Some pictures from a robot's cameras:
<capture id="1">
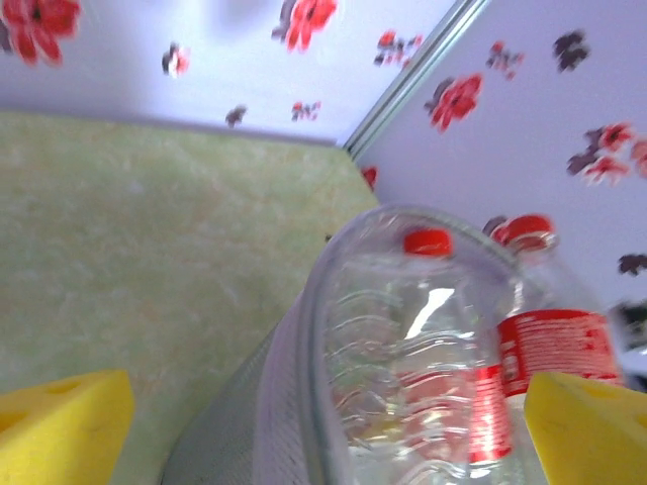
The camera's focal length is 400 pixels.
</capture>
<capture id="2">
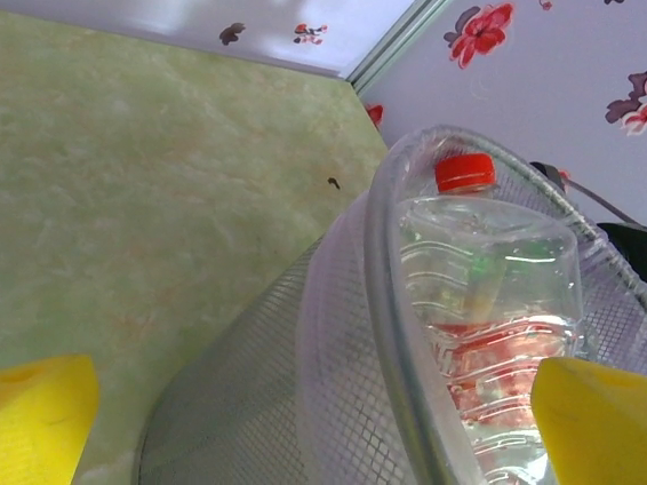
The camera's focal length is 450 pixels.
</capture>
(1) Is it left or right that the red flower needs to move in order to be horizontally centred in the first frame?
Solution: left
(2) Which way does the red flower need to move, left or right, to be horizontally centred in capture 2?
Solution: left
